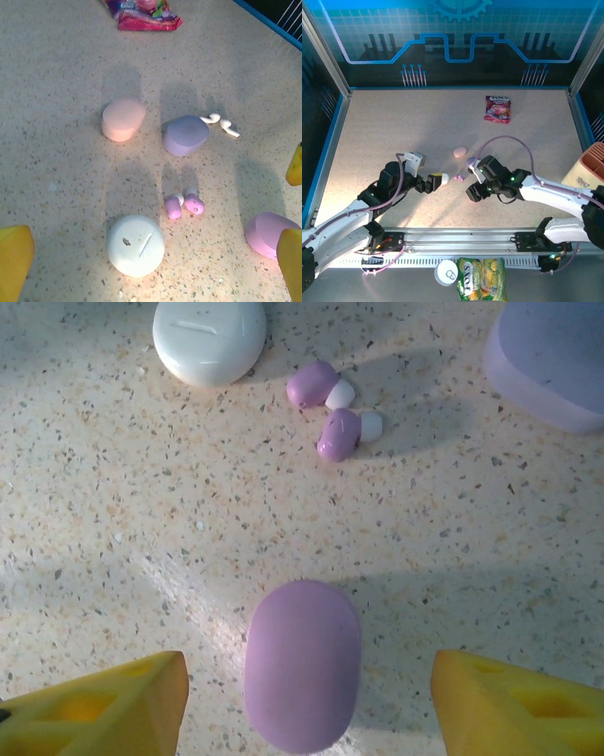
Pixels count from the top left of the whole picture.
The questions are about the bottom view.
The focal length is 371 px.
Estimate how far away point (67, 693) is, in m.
0.07
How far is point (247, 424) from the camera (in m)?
0.16
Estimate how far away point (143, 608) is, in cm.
16.6
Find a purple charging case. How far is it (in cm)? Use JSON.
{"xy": [302, 666], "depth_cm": 12.4}
